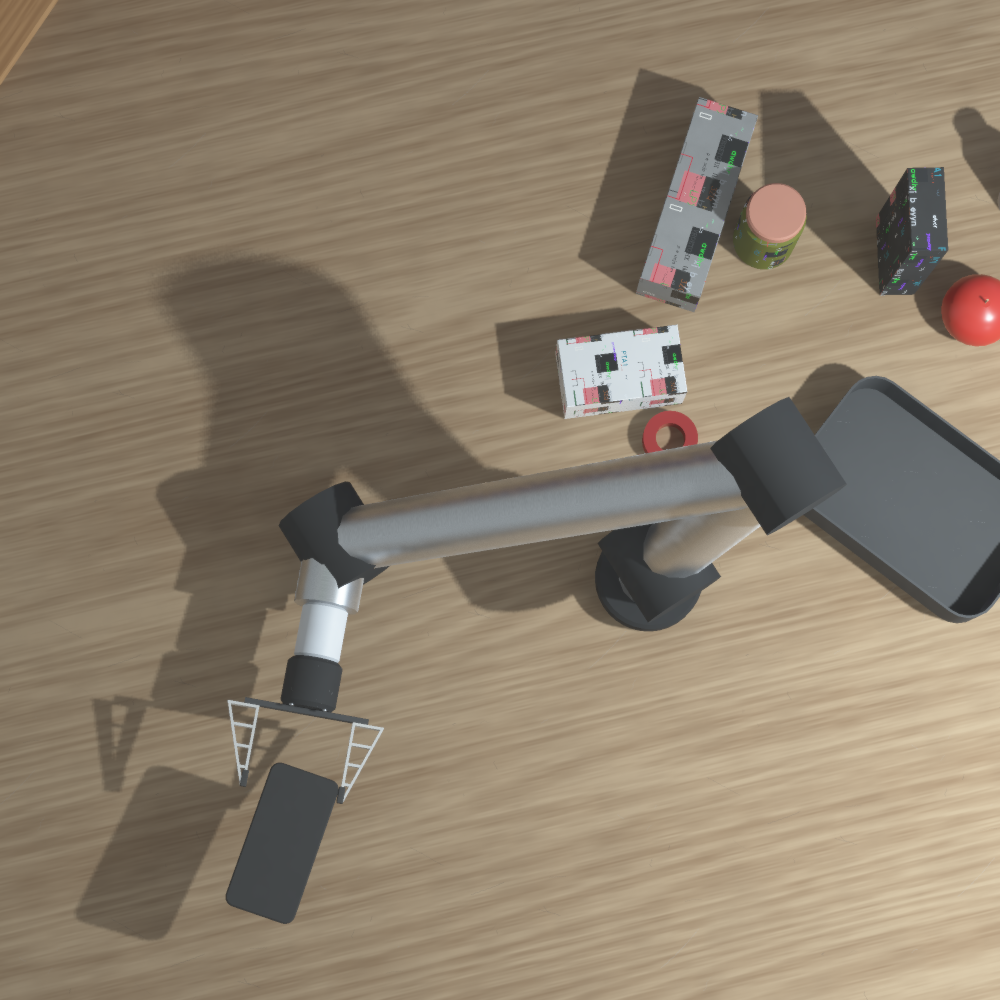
**Roughly how far is the spot at pixel (643, 268) from the jar near (769, 226) in the actual scene?
[A] 0.28 m
[B] 0.14 m
[C] 0.56 m
[D] 0.07 m**
[B] 0.14 m

**How far from the camera would you say the box near (696, 204) is?
[A] 0.94 m
[B] 0.59 m
[C] 1.49 m
[D] 2.37 m**
[D] 2.37 m

**What is the depth value of the jar near (769, 226)?
[A] 4.17 m
[B] 2.32 m**
[B] 2.32 m

**Guess how far the spot at pixel (319, 510) is from the lens.
[A] 2.26 m
[B] 1.20 m
[C] 0.63 m
[D] 0.34 m**
[A] 2.26 m

**Where along the depth axis is the spot at pixel (407, 66), counting from the camera?
[A] 1.45 m
[B] 4.18 m
[C] 2.46 m**
[C] 2.46 m

